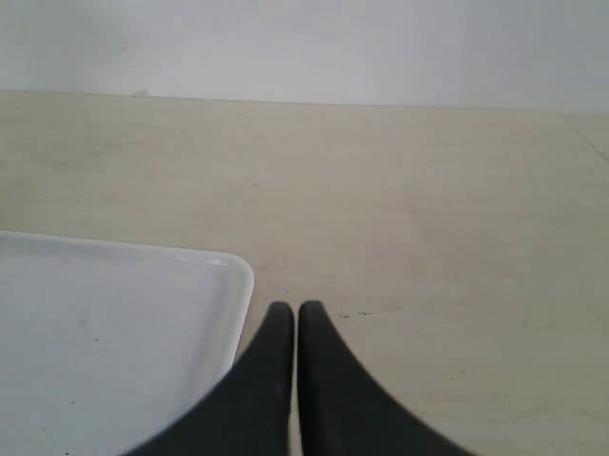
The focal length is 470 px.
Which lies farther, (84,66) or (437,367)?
(84,66)

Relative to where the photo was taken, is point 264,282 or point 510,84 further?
point 510,84

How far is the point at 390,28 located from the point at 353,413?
61.2cm

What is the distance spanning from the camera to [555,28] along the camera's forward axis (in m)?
0.60

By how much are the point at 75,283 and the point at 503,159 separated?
47.2 cm

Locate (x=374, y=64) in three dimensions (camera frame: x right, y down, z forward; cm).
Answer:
(9.7, -19.7, 64.1)

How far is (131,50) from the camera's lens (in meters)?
0.65

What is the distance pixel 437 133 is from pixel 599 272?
0.28 metres

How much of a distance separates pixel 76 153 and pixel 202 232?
220 mm

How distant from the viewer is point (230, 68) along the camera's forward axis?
0.66 m

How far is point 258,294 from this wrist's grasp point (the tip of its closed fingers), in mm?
247

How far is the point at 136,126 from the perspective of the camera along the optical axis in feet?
1.98

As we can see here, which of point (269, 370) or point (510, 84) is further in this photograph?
point (510, 84)

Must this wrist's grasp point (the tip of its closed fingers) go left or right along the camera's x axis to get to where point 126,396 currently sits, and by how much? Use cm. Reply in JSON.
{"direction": "left", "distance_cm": 10.7}

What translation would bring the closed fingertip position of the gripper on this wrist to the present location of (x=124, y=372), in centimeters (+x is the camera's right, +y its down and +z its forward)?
(-11.4, 7.3, 18.1)

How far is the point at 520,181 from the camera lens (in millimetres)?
517

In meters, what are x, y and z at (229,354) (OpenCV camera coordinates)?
(-0.049, 0.098, 0.313)

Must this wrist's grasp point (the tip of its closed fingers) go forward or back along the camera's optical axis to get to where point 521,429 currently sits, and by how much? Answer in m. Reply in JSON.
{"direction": "forward", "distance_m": 0.157}

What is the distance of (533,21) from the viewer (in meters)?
0.60

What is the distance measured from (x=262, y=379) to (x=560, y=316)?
0.34m

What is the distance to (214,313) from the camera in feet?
1.13

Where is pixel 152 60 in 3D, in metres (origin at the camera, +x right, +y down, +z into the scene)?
(-0.209, -0.206, 0.655)

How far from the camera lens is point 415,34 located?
0.61m

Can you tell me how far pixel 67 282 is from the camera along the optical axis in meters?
0.37

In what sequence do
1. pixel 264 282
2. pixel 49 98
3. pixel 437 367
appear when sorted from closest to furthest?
pixel 437 367, pixel 264 282, pixel 49 98

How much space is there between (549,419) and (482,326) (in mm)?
74

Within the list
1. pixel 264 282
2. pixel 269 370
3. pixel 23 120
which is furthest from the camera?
pixel 23 120
